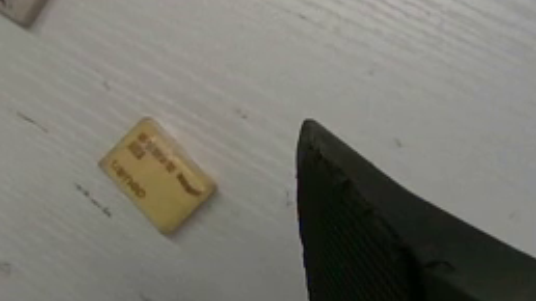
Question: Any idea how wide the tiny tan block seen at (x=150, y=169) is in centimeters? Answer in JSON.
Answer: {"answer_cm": 2.2}

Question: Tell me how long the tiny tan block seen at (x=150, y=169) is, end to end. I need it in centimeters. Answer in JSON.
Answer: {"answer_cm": 3.2}

